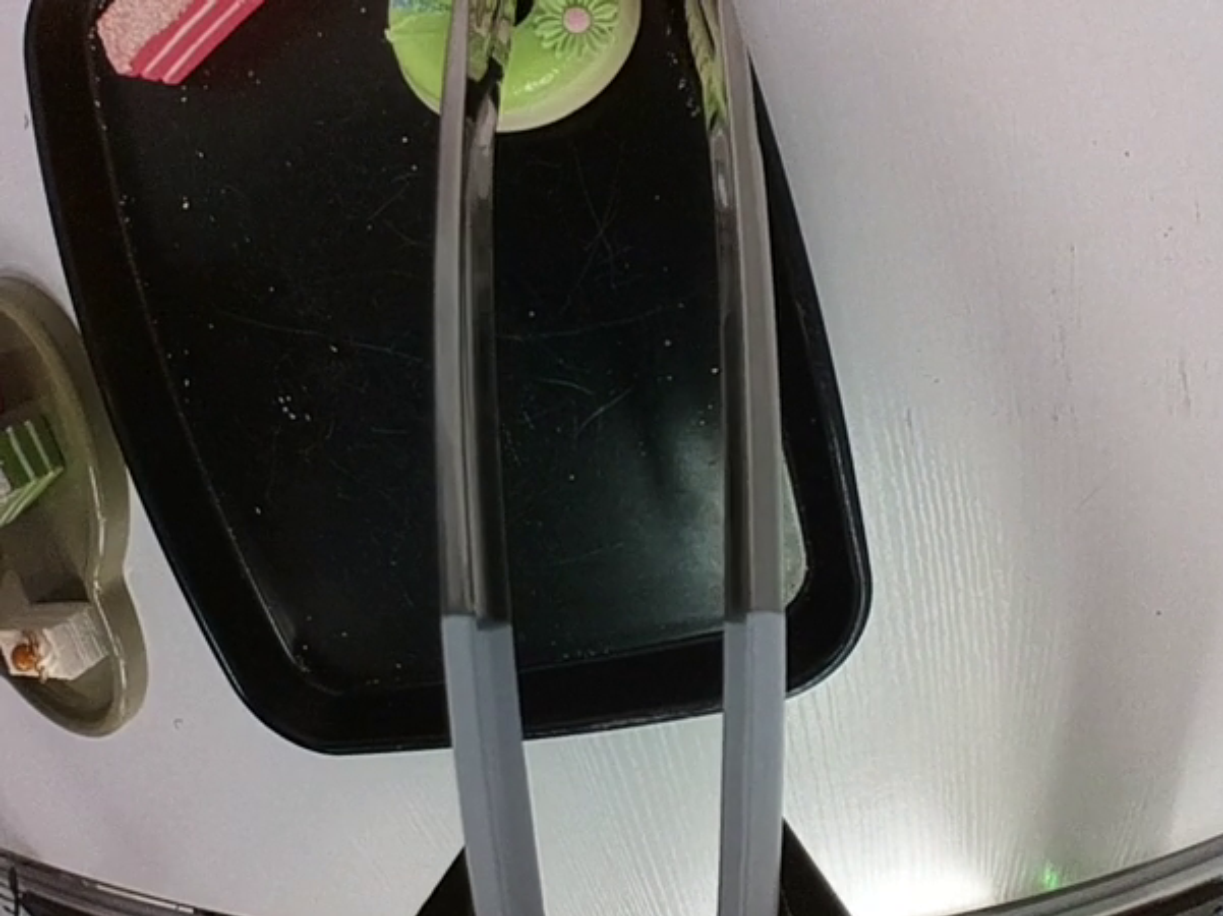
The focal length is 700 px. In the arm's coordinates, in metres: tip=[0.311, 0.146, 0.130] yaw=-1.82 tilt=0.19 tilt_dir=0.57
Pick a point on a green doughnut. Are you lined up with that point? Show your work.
Green doughnut: at (572, 45)
Going straight down, the gripper lands at: (689, 518)
Gap right in the image ≈ -0.026 m
Gap up in the image ≈ 0.136 m
Image right, in the arm's axes = (cos(yaw), sin(yaw)) = (cos(-1.82), sin(-1.82)) = (-0.247, -0.969)
Image up, in the arm's axes = (-sin(yaw), cos(yaw)) = (0.969, -0.247)
Move = gap right × image right + gap up × image up = -0.026 × (-0.247, -0.969) + 0.136 × (0.969, -0.247) = (0.138, -0.008) m
New position = tip + move = (0.311, 0.146) + (0.138, -0.008) = (0.449, 0.138) m
Distance to move = √(0.138² + (-0.008)²) = 0.138 m
Lined up (within 0.02 m)? 0.138 ≥ 0.02, so no
